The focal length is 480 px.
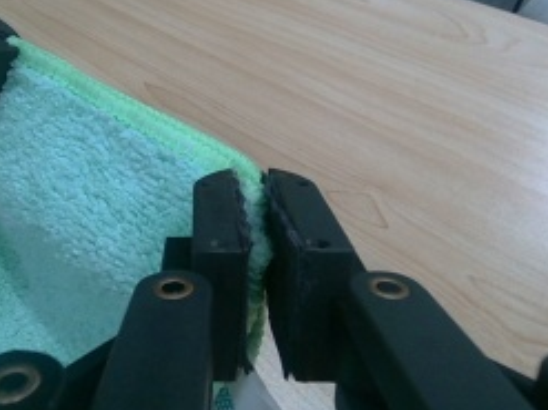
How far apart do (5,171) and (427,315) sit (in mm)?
104

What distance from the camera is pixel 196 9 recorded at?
32.6 centimetres

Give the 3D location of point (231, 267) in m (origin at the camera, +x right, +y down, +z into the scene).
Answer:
(-0.007, 0.009, 0.074)

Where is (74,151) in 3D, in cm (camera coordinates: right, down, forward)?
(-4.9, -1.3, 11.2)

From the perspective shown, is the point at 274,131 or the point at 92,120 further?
the point at 274,131

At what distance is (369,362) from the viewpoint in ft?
0.215

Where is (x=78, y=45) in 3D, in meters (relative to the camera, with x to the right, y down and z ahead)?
(-0.126, -0.103, 0.293)

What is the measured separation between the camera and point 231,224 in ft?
0.264

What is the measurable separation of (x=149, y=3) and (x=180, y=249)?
0.296m

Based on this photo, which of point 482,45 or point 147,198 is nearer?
point 147,198

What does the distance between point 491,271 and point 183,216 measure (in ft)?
0.515

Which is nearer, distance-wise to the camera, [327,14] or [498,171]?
[498,171]

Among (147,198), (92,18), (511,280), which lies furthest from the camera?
(92,18)

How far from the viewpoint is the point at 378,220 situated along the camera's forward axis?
22.3cm

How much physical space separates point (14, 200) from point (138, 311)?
0.238 feet

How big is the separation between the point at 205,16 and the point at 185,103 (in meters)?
0.092

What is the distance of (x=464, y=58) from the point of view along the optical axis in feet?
1.002

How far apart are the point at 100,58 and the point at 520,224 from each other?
0.243 m

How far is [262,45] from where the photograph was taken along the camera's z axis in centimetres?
30.3

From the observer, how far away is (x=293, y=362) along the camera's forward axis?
0.081 meters

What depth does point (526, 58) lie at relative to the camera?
309 mm

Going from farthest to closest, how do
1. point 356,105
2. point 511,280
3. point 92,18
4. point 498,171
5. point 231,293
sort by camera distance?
point 92,18 → point 356,105 → point 498,171 → point 511,280 → point 231,293

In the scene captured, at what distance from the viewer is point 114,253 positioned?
102mm
